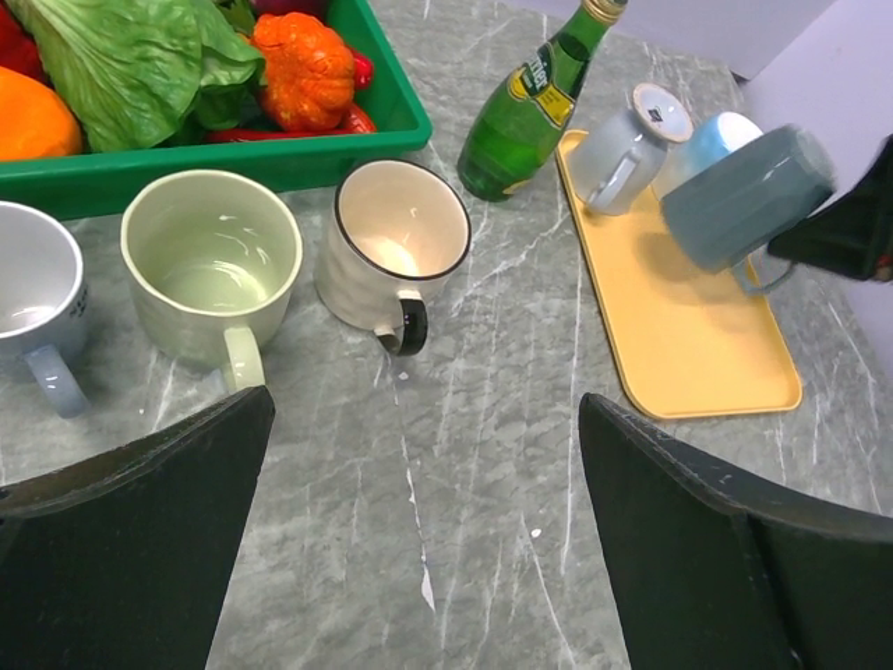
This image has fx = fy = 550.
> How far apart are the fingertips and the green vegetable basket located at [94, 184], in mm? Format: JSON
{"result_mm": 280}
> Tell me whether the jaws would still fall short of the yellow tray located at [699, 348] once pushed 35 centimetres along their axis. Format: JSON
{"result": false}
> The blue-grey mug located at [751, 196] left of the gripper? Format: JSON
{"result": false}
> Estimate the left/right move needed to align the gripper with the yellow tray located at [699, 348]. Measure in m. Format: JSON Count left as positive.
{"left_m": -0.245}
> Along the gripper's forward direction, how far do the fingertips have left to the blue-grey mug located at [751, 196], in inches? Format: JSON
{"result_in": 11.0}
